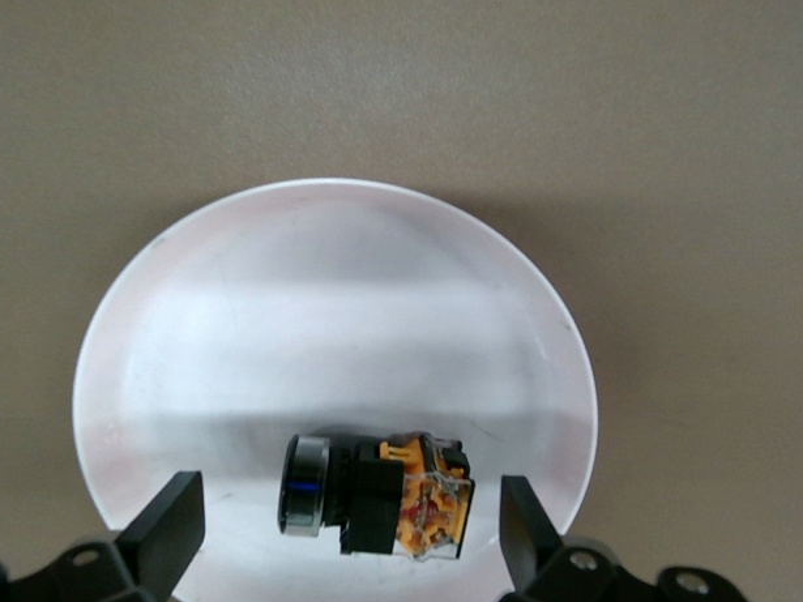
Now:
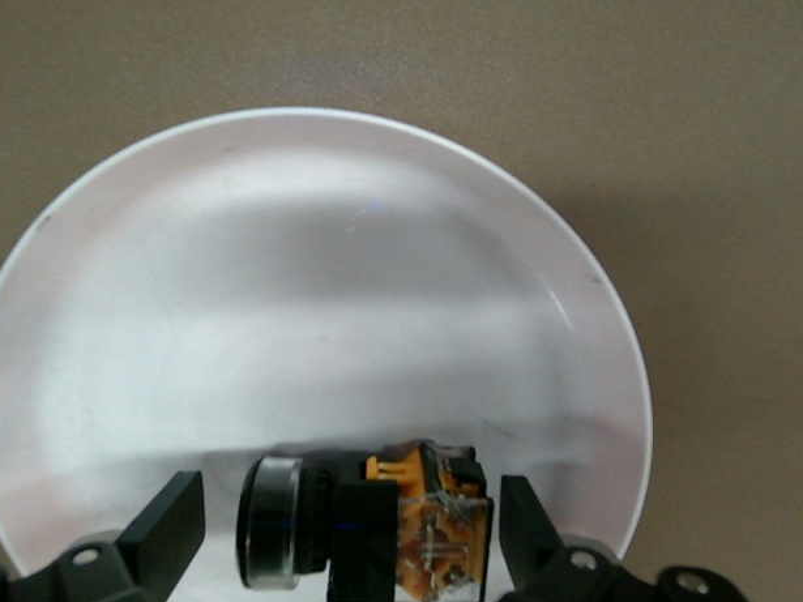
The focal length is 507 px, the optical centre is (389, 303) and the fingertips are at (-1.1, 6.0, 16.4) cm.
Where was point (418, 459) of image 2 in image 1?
[418, 446]
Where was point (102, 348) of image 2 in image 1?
[177, 337]
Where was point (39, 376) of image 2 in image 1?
[125, 356]
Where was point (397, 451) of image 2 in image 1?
[402, 439]
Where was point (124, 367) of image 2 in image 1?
[192, 354]
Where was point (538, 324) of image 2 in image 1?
[520, 351]
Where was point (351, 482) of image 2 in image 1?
[367, 459]
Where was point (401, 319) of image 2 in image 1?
[416, 336]
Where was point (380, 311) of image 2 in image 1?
[401, 329]
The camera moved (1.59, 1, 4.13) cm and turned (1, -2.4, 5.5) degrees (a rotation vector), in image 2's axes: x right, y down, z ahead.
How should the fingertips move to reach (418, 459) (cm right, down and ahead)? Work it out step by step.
Same point in image 1: (418, 446)
Lens distortion: small
With the camera's turn undone = (418, 446) rotated by (-1, 2.4, -5.5) degrees = (454, 452)
Disparity in x = 454 − 418 = 36 px
Pixels from centre = 454 − 389 = 65 px
Depth = (focal length × move right − pixels from centre × move ahead) ÷ disparity = (507 × 1.59 − 65 × 4.13) ÷ 36 = (806.13 − 268.45) ÷ 36 = 537.68 ÷ 36 = 14.9 cm
Right of the camera = (x − centre x) × depth ÷ focal length = (418 − 389) × 14.9 ÷ 507 = 0.9 cm
Down from the camera = (y − centre y) × depth ÷ focal length = (459 − 303) × 14.9 ÷ 507 = 4.6 cm
Offset = (right, down, depth) − fingertips = (0.9, 4.6, 14.9) − (-1.1, 6.0, 16.4) = (2.0, -1.4, -1.5) cm
Between the fingers? maybe
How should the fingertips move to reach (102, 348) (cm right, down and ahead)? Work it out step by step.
Same point in image 1: (177, 337)
Lens distortion: small
With the camera's turn undone = (177, 337) rotated by (-1, 2.4, -5.5) degrees = (206, 364)
Disparity in x = 206 − 102 = 104 px
Pixels from centre = 206 − 389 = -183 px
Depth = (focal length × move right − pixels from centre × move ahead) ÷ disparity = (507 × 1.59 − (-183) × 4.13) ÷ 104 = (806.13 − (-755.79)) ÷ 104 = 1561.92 ÷ 104 = 15.0 cm
Right of the camera = (x − centre x) × depth ÷ focal length = (102 − 389) × 15.0 ÷ 507 = -8.5 cm
Down from the camera = (y − centre y) × depth ÷ focal length = (348 − 303) × 15.0 ÷ 507 = 1.3 cm
Offset = (right, down, depth) − fingertips = (-8.5, 1.3, 15.0) − (-1.1, 6.0, 16.4) = (-7.4, -4.7, -1.4) cm
Between the fingers? no
